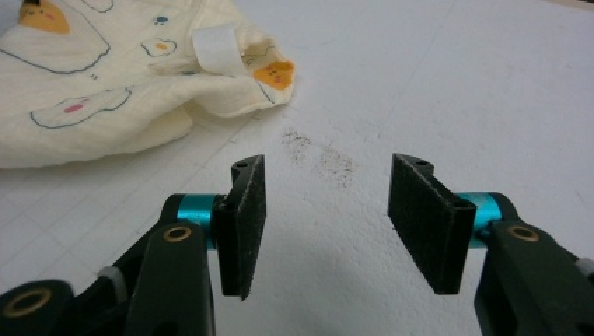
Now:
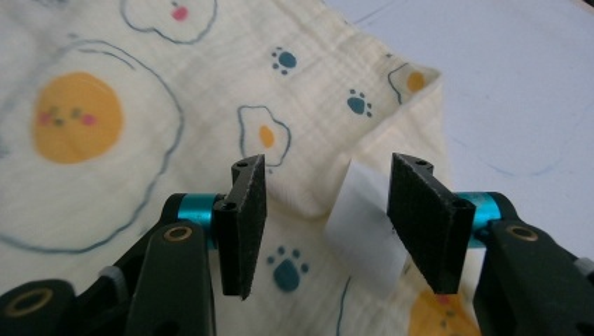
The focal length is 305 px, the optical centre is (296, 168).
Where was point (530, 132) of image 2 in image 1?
[323, 27]
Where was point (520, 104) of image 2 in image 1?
[317, 17]
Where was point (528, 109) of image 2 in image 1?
[323, 18]
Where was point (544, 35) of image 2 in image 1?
out of view
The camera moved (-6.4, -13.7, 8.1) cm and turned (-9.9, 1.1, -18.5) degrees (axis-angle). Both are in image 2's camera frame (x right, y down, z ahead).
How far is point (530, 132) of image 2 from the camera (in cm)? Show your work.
Match in image 1: (323, 27)
Lens distortion: small
Corrected for the turn = (323, 27) rotated by (9.9, -1.1, 18.5) degrees = (376, -24)
Shift in y = -24 - 132 = -156 px
Pixels from centre = -24 - 168 = -192 px
Depth = (focal length * move down - pixels from centre * move ahead) / shift = (305 * (-13.7) - (-192) * 8.1) / (-156) = (-4178.5 - (-1555.2)) / (-156) = -2623.3 / (-156) = 16.8 cm
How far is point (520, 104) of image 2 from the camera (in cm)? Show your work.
Match in image 1: (317, 17)
Lens distortion: small
Corrected for the turn = (317, 17) rotated by (9.9, -1.1, 18.5) degrees = (374, -38)
Shift in x = 374 - 520 = -146 px
Pixels from centre = 374 - 296 = 78 px
Depth = (focal length * move right - pixels from centre * move ahead) / shift = (305 * (-6.4) - 78 * 8.1) / (-146) = (-1952 - 631.8) / (-146) = -2583.8 / (-146) = 17.7 cm
